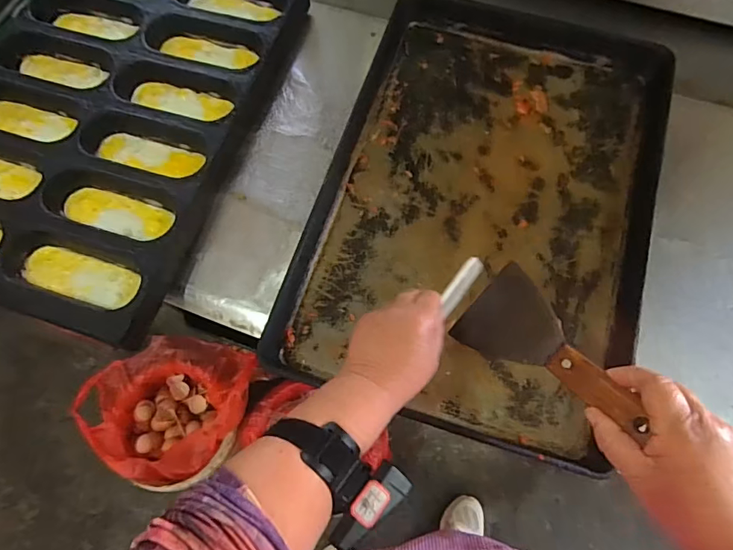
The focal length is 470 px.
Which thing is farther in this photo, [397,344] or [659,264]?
[659,264]

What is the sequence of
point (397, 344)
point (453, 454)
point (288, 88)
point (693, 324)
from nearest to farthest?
point (397, 344), point (693, 324), point (288, 88), point (453, 454)

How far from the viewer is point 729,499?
0.280m

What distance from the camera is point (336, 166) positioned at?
629 millimetres

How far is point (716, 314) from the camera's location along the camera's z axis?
59.2cm

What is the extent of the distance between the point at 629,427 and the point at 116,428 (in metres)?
0.980

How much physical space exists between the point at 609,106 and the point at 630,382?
516 mm

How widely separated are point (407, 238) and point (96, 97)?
0.468 m

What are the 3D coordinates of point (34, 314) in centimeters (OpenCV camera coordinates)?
(-40.9, 4.9, 57.4)

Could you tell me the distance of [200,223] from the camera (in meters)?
0.628

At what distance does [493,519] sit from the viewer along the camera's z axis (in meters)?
1.151

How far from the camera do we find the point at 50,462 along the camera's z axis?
1.200 m

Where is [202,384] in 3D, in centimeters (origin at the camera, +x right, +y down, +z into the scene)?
(-36.6, 24.6, 103.8)

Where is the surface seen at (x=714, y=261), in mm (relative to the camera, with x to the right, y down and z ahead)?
(445, -16, 611)

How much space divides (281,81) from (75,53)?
0.317 meters

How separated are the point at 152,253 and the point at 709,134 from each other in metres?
0.779

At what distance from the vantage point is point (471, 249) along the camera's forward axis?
0.622 meters

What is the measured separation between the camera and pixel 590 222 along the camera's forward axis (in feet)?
2.071

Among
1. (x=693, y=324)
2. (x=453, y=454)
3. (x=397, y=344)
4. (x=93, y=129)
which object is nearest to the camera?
(x=397, y=344)

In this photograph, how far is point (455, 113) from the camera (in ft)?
2.306

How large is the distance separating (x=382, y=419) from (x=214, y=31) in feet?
2.124

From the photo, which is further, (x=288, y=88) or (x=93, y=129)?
(x=288, y=88)
